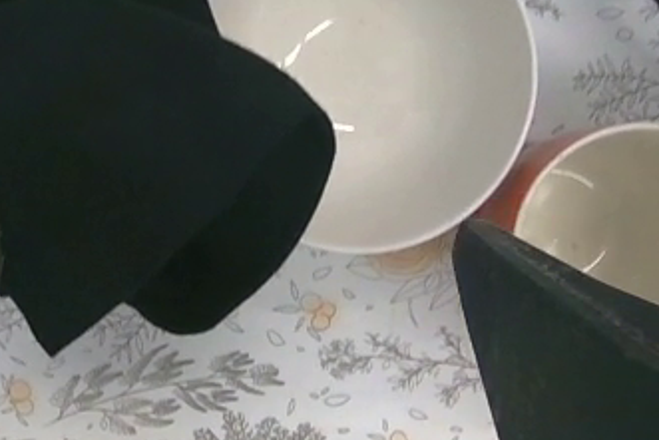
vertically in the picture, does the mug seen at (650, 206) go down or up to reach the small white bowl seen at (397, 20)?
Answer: up
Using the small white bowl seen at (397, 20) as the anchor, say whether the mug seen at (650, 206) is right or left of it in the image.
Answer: right
